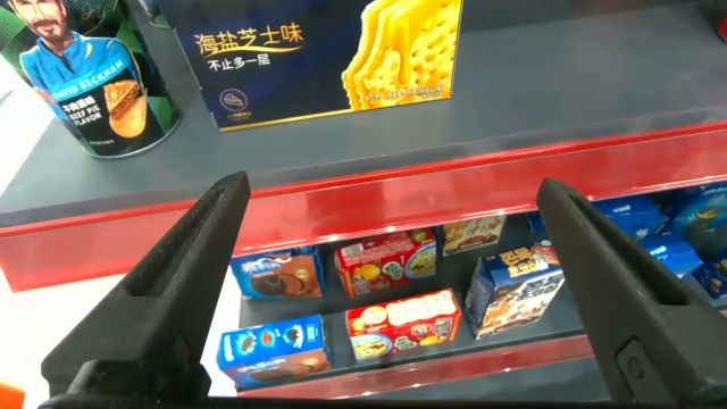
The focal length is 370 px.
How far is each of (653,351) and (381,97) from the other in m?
0.177

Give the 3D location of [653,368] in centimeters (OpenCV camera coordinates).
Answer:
(5.7, 3.1, 7.2)

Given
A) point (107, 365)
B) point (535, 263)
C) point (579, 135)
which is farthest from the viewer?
point (535, 263)

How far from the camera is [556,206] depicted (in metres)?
0.112

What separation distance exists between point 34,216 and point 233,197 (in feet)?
0.488

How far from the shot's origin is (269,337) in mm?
416

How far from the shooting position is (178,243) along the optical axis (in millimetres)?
91

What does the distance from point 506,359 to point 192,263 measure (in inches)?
18.70

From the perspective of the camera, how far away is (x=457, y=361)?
46.3 centimetres

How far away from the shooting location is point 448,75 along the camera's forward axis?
213mm

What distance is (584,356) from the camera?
48.3 cm

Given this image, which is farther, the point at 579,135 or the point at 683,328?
the point at 579,135

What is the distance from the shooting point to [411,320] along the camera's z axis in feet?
1.371

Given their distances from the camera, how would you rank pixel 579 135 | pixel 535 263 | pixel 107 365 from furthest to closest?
pixel 535 263 > pixel 579 135 > pixel 107 365

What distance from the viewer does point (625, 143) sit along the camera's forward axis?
0.200 meters

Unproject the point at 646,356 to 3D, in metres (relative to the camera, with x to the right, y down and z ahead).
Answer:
(0.057, 0.030, 0.074)

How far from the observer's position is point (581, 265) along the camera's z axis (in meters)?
0.098

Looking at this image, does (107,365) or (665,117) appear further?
(665,117)

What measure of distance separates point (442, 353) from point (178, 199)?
0.377 meters

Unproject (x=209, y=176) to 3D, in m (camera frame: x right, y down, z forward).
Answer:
(-0.079, -0.017, 0.192)

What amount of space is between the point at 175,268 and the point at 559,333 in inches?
19.52

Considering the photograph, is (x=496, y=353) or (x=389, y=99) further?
(x=496, y=353)

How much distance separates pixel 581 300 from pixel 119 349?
107mm
